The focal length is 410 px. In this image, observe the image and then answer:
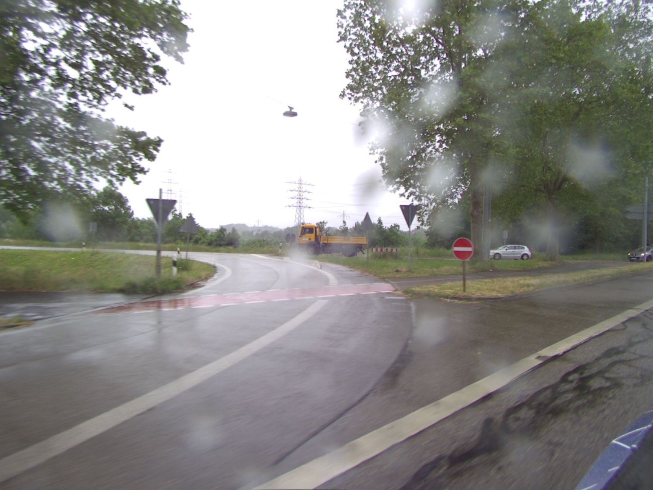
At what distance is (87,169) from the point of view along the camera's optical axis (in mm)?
15451

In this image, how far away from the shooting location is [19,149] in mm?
11501

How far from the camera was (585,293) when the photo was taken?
12.4 m

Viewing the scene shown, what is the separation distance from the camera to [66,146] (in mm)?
12722

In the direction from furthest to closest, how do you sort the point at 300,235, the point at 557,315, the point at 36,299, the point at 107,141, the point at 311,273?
the point at 300,235 → the point at 311,273 → the point at 107,141 → the point at 36,299 → the point at 557,315

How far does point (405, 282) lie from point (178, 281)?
8028 mm

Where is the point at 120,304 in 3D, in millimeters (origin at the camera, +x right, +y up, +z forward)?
(-5473, -1532, 10416)

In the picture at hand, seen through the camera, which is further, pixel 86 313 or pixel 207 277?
pixel 207 277

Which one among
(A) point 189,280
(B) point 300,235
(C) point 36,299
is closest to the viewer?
(C) point 36,299

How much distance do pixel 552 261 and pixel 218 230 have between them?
35.5 metres

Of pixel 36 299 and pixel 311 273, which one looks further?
pixel 311 273

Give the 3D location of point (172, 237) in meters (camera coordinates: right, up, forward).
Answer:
(-22.72, 1.04, 58.27)

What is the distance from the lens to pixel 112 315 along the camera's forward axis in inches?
342

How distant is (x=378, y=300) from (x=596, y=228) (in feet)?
200

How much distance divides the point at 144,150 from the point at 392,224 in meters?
39.8

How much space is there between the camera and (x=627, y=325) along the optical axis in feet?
25.4

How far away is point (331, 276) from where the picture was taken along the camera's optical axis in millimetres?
17316

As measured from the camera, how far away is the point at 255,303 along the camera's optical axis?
10.0 metres

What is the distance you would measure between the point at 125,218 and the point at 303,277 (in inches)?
1760

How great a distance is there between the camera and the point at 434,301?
10249 mm

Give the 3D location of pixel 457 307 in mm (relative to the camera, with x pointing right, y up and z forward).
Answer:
(2926, -1342, 9333)

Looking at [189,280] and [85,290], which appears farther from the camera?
[189,280]

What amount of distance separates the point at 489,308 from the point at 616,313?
2515 millimetres
